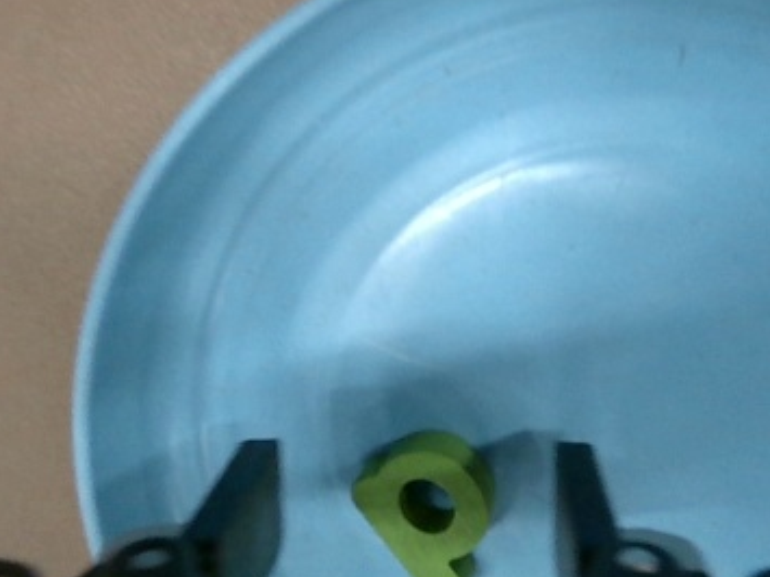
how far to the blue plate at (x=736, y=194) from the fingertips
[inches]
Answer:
about 3.4 inches
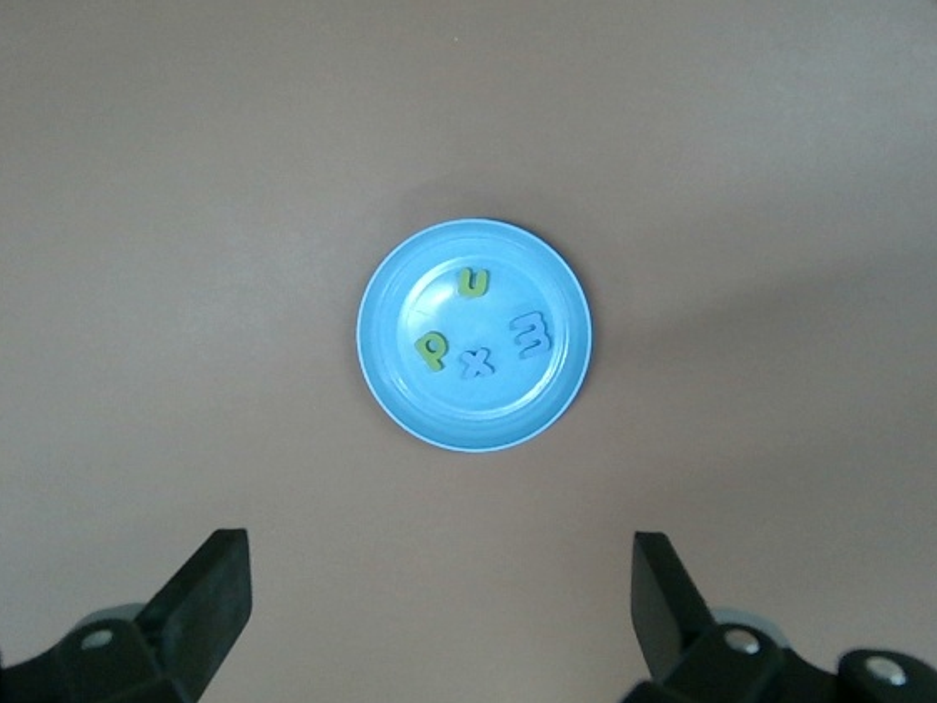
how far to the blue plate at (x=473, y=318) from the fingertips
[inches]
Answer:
about 16.2 inches
